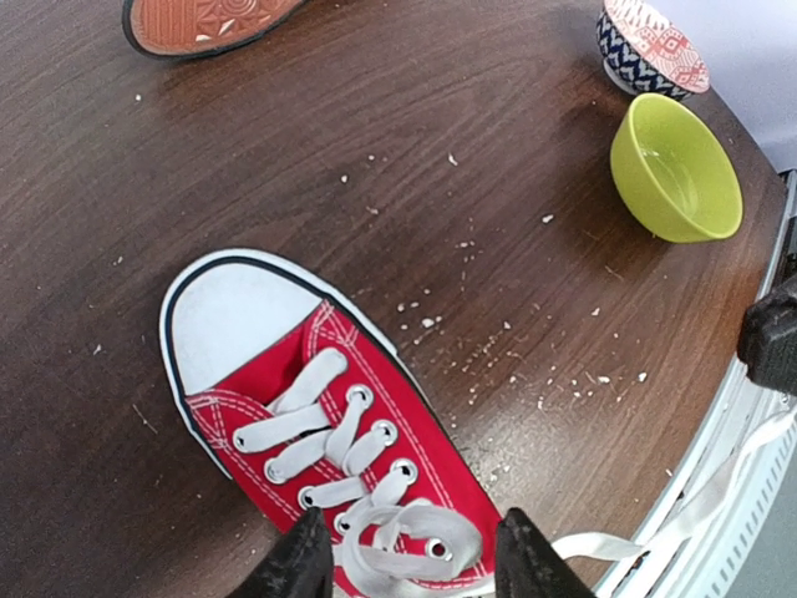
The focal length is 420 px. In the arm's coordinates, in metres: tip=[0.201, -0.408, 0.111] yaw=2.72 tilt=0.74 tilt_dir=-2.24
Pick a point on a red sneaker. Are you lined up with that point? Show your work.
Red sneaker: pixel (297, 395)
Spot straight below the gripper: (387, 504)
Error right in the image ≈ -0.031 m
Error up in the image ≈ 0.037 m
Image right, in the arm's axes = (cos(yaw), sin(yaw)) = (cos(2.72), sin(2.72)) = (-0.912, 0.409)
Image up, in the arm's axes = (-sin(yaw), cos(yaw)) = (-0.409, -0.912)
Move = error right × image right + error up × image up = -0.031 × (-0.912, 0.409) + 0.037 × (-0.409, -0.912) = (0.013, -0.046) m
Goal = tip + move = (0.201, -0.408) + (0.013, -0.046) = (0.214, -0.454) m
Length of the move = √(0.013² + (-0.046)²) = 0.048 m
Lined up (within 0.02 m)? 0.048 ≥ 0.02, so no
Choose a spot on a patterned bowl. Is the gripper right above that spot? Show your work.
Patterned bowl: pixel (656, 49)
Spot straight below the gripper: (387, 504)
Error right in the image ≈ 0.251 m
Error up in the image ≈ 0.349 m
Image right, in the arm's axes = (cos(yaw), sin(yaw)) = (cos(2.72), sin(2.72)) = (-0.912, 0.409)
Image up, in the arm's axes = (-sin(yaw), cos(yaw)) = (-0.409, -0.912)
Move = error right × image right + error up × image up = 0.251 × (-0.912, 0.409) + 0.349 × (-0.409, -0.912) = (-0.372, -0.216) m
Goal = tip + move = (0.201, -0.408) + (-0.372, -0.216) = (-0.171, -0.624) m
Length of the move = √((-0.372)² + (-0.216)²) = 0.430 m
Lined up (within 0.02 m)? 0.430 ≥ 0.02, so no
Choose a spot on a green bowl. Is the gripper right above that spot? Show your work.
Green bowl: pixel (676, 181)
Spot straight below the gripper: (387, 504)
Error right in the image ≈ 0.226 m
Error up in the image ≈ 0.198 m
Image right, in the arm's axes = (cos(yaw), sin(yaw)) = (cos(2.72), sin(2.72)) = (-0.912, 0.409)
Image up, in the arm's axes = (-sin(yaw), cos(yaw)) = (-0.409, -0.912)
Move = error right × image right + error up × image up = 0.226 × (-0.912, 0.409) + 0.198 × (-0.409, -0.912) = (-0.287, -0.088) m
Goal = tip + move = (0.201, -0.408) + (-0.287, -0.088) = (-0.086, -0.496) m
Length of the move = √((-0.287)² + (-0.088)²) = 0.300 m
Lined up (within 0.02 m)? 0.300 ≥ 0.02, so no
